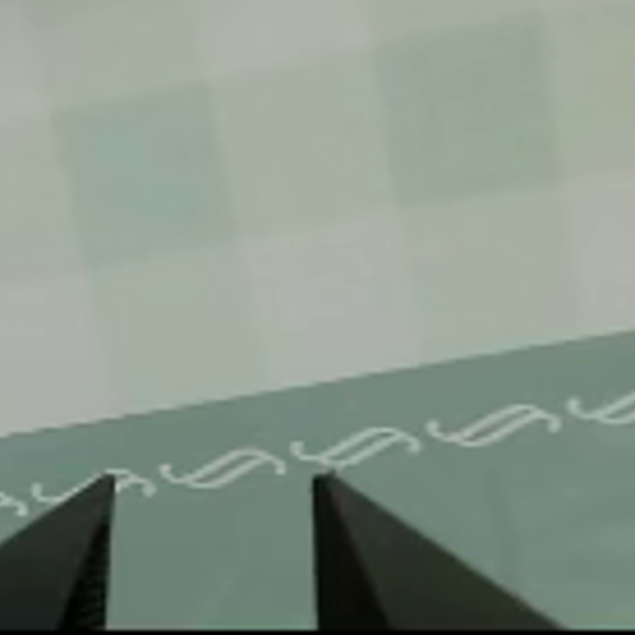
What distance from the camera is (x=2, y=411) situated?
10.86 inches

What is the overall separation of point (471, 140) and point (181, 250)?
0.251ft

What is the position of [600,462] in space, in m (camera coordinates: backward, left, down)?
(-0.281, -0.072, 0.037)

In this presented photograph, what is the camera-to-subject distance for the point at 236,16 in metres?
0.255

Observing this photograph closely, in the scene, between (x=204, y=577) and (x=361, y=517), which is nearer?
(x=361, y=517)

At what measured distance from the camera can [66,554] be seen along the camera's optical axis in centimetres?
15.3

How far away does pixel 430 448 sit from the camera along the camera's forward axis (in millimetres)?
280

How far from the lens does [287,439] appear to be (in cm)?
27.9

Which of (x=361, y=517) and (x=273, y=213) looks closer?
(x=361, y=517)

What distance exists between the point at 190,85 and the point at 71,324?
6.9 cm

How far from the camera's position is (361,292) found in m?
0.270

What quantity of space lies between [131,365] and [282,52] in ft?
0.291

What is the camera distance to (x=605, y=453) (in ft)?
0.919

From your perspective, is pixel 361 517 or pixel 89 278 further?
pixel 89 278

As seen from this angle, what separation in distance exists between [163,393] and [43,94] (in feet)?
0.271

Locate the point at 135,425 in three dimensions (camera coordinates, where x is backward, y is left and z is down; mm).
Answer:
(-277, 48, 29)

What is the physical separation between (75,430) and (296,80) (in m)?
0.108

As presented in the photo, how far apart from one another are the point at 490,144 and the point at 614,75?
1.27 inches

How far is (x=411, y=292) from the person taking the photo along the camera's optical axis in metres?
0.270

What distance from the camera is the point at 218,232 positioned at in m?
0.266

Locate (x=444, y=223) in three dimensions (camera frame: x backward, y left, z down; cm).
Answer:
(-26.6, -3.1, -2.3)
